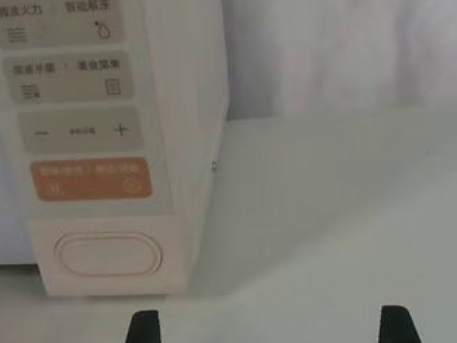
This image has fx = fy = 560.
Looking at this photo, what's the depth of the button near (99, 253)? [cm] 29.1 cm
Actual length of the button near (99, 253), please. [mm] 56 mm
